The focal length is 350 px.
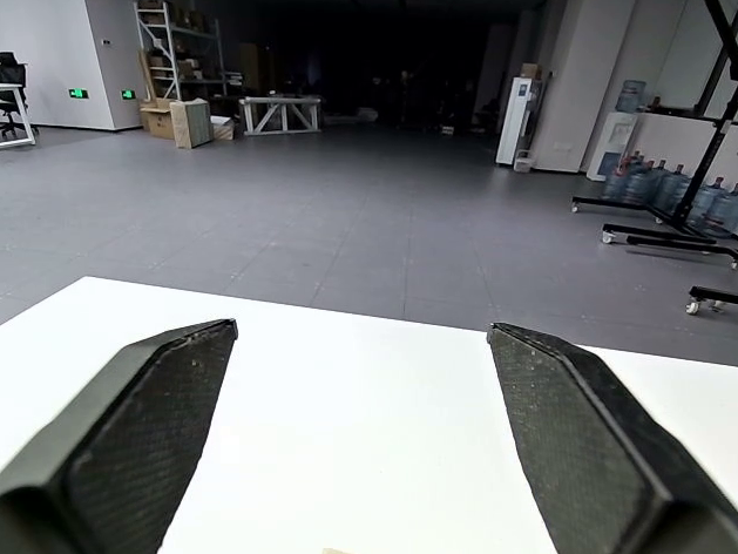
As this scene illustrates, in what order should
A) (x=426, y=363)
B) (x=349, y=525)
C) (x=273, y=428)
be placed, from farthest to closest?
(x=426, y=363), (x=273, y=428), (x=349, y=525)

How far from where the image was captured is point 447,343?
444mm

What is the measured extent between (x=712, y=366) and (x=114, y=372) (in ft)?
1.987

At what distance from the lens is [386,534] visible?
0.246 metres

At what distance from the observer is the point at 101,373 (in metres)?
0.061

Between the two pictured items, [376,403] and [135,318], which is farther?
[135,318]

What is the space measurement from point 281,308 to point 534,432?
0.449m

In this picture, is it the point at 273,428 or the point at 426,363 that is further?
the point at 426,363

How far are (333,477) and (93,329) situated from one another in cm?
35.5

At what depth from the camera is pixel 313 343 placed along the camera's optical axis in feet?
1.411

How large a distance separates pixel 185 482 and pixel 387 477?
252 millimetres

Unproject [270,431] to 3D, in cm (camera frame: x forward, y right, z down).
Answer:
(31.7, -9.0, 14.1)

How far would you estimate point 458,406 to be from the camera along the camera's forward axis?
354mm

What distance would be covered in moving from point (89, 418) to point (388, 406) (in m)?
0.323

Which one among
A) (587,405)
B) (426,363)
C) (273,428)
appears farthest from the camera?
(426,363)

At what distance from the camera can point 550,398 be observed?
0.068 meters

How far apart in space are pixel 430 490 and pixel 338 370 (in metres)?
0.157

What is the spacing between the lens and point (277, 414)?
0.333 meters

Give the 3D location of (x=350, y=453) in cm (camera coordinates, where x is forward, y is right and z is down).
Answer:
(30.1, -1.6, 15.4)

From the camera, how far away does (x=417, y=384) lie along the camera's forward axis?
37.8 centimetres

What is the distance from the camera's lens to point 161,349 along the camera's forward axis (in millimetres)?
67

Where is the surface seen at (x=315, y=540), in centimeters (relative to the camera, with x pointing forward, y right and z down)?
(23.9, -3.8, 18.5)

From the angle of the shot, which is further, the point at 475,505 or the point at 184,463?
the point at 475,505
